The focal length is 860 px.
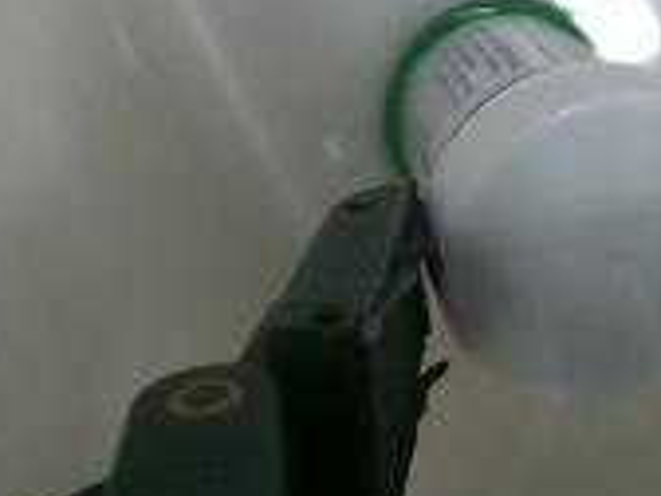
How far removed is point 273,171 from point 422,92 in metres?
0.042

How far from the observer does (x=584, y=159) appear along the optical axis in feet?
0.279

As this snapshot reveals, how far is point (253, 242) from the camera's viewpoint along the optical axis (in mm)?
162

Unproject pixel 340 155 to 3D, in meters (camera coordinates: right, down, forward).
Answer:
(0.002, -0.017, 0.156)

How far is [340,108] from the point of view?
0.501 feet

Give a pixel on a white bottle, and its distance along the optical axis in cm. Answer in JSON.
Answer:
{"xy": [588, 222], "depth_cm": 8.8}

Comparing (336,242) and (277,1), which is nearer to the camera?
(336,242)

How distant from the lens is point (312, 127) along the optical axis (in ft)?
0.506

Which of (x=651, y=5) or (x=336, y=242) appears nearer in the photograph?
(x=336, y=242)

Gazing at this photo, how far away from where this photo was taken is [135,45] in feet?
0.487

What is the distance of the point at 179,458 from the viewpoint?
6.7 cm

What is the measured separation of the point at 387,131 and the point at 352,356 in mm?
86

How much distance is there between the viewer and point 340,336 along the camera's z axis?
0.074 metres

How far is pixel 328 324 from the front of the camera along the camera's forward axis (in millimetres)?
75

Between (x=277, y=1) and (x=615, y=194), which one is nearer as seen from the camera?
(x=615, y=194)

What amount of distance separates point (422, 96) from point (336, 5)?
33mm

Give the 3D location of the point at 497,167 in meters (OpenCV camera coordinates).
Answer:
(0.017, -0.008, 0.086)
